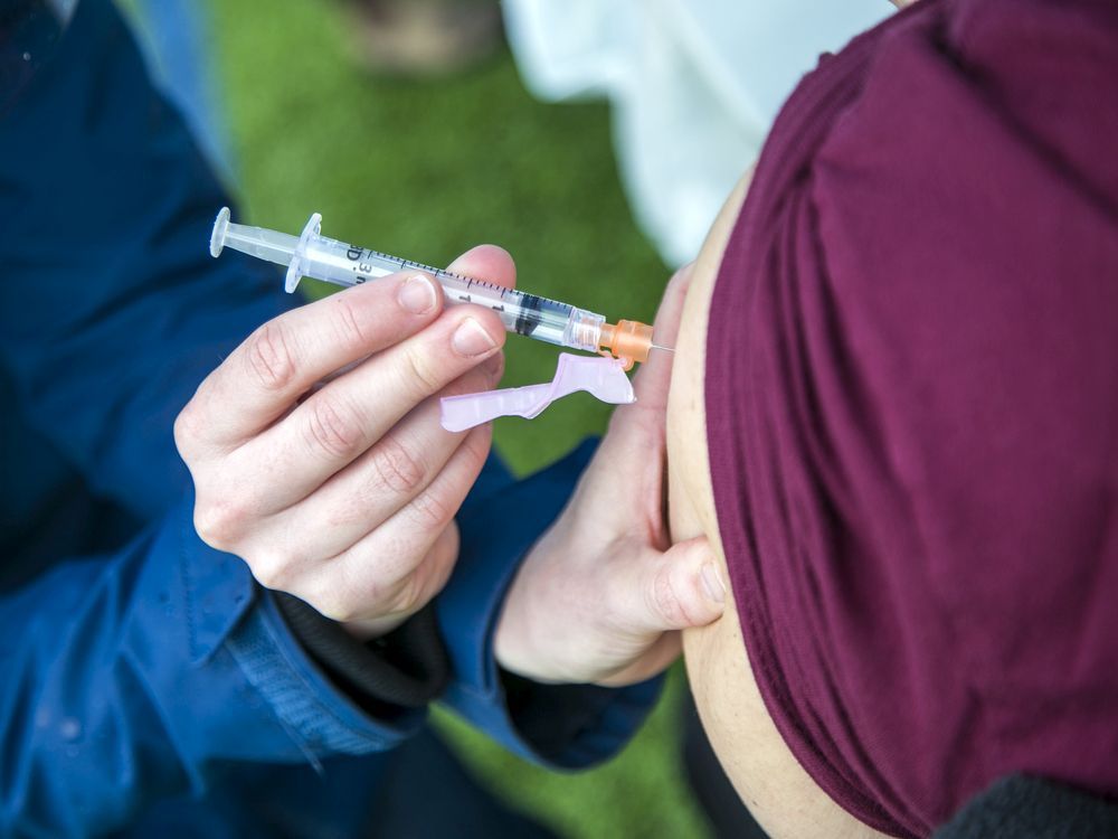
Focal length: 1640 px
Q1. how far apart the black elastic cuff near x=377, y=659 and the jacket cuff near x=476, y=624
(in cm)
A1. About 3.2 cm.

